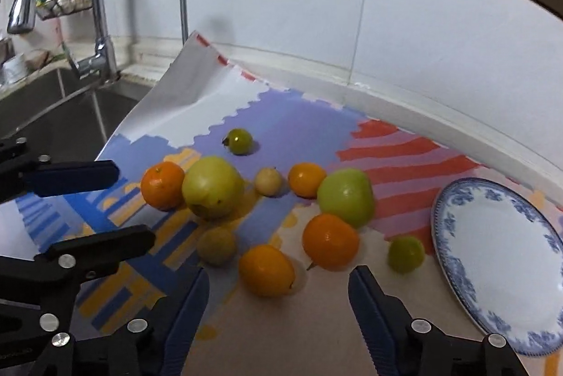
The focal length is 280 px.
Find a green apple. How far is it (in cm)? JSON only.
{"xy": [344, 192], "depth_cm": 20.5}
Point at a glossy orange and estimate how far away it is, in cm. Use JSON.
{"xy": [161, 182], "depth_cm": 21.4}
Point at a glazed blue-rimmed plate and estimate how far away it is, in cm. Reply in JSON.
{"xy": [506, 264], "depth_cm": 20.2}
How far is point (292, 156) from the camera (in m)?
0.299
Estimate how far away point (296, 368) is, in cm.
14.8
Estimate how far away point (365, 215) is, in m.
0.205
